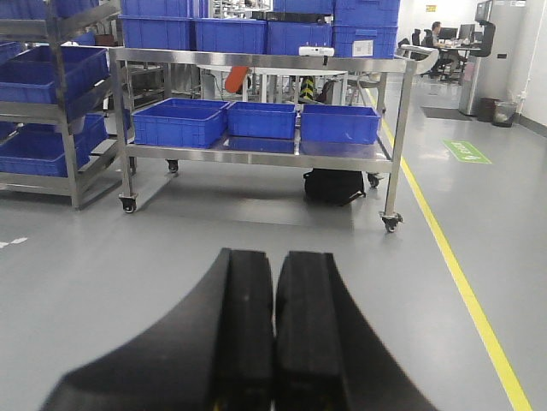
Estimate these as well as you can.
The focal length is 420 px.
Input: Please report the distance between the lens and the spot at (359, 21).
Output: 6.8 ft
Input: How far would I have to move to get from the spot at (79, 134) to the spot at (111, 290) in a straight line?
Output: 3.9 ft
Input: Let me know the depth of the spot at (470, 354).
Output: 4.6 ft
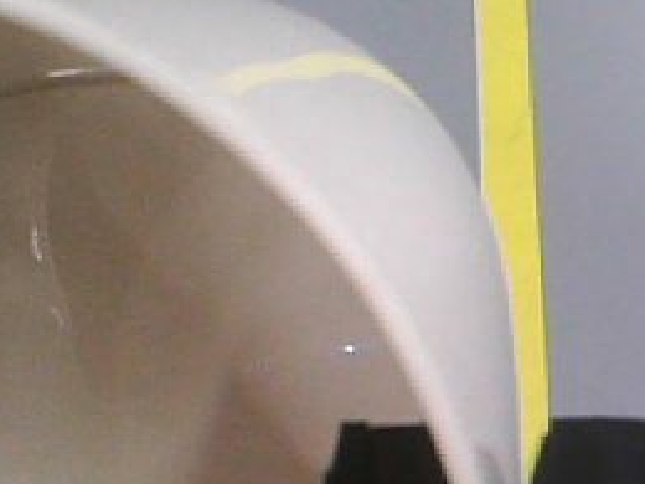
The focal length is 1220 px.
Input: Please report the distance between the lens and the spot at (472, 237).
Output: 0.4 ft
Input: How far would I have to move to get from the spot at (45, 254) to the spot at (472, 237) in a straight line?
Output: 0.3 ft
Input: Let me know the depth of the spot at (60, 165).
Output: 0.6 ft
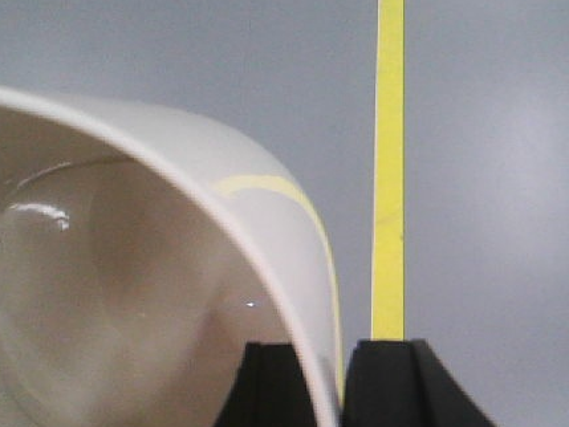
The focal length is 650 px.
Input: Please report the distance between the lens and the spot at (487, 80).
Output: 4.3 ft
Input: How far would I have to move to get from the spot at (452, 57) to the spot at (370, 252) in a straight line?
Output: 1.6 ft
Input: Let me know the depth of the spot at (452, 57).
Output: 4.5 ft
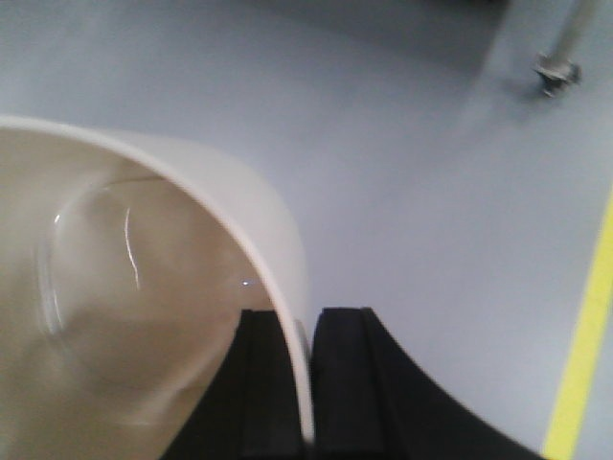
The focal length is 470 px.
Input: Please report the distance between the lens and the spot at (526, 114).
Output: 4.2 ft
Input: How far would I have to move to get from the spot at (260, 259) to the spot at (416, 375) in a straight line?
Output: 0.2 ft
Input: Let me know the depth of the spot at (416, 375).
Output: 0.3 ft
